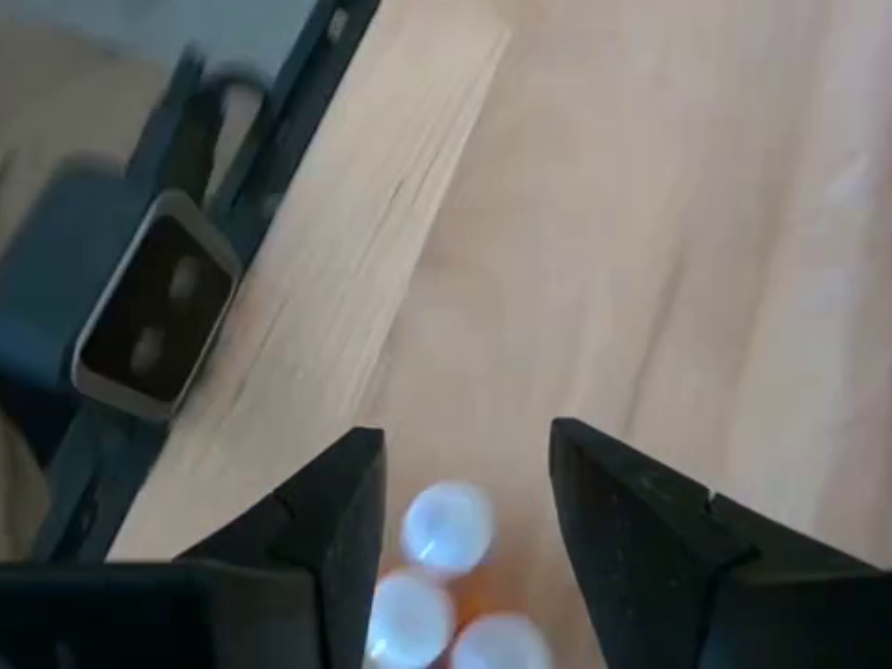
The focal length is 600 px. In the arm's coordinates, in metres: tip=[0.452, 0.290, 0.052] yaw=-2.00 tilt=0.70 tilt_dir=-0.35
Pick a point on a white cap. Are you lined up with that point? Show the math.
White cap: pixel (448, 530)
Going straight down, the gripper lands at: (463, 469)
Error right in the picture ≈ -0.004 m
Error up in the picture ≈ -0.016 m
Picture right, in the arm's axes = (cos(yaw), sin(yaw)) = (cos(-2.00), sin(-2.00)) = (-0.416, -0.909)
Picture up, in the arm's axes = (-sin(yaw), cos(yaw)) = (0.909, -0.416)
Move = error right · picture right + error up · picture up = -0.004 · (-0.416, -0.909) + (-0.016) · (0.909, -0.416) = (-0.013, 0.010) m
New position = tip + move = (0.452, 0.290) + (-0.013, 0.010) = (0.439, 0.300) m
Distance to move = √((-0.013)² + 0.010²) = 0.016 m
Lined up (within 0.02 m)? 0.016 < 0.02, so yes
